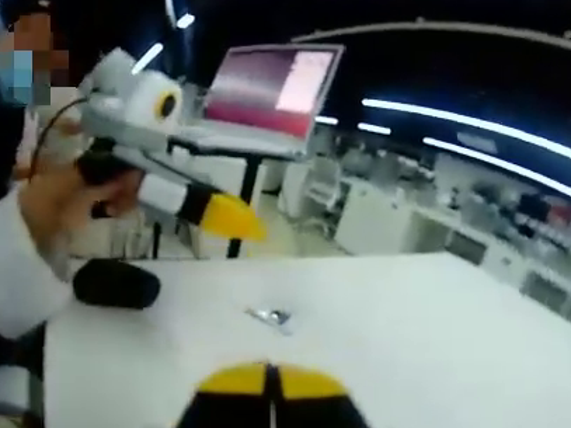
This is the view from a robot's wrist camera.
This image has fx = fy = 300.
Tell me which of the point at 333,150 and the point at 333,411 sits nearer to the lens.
the point at 333,411
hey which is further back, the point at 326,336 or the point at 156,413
the point at 326,336
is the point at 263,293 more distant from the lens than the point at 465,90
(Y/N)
N
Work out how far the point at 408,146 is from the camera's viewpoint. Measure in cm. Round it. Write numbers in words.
four hundred fifty-three centimetres
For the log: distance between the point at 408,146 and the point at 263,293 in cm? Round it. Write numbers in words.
four hundred eighty-one centimetres
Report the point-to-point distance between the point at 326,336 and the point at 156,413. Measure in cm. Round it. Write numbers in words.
twenty-one centimetres
